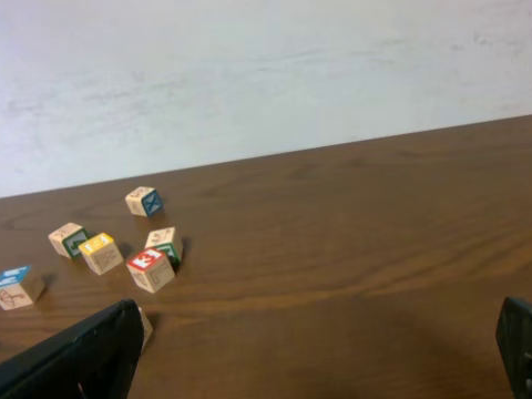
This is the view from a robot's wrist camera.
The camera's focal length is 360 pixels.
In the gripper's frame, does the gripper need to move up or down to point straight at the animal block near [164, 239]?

Down

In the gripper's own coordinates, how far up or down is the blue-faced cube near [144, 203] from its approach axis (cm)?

13 cm down

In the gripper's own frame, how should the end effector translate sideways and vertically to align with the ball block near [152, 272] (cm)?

16 cm left / 14 cm down

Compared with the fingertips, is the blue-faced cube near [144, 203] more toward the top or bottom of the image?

Top

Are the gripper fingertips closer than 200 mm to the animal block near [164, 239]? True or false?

False

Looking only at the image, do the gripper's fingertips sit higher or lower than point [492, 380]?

Higher

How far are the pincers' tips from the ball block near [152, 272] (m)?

Approx. 0.30 m

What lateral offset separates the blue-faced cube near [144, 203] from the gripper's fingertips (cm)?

23 cm left

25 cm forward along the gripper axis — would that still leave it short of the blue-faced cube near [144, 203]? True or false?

True

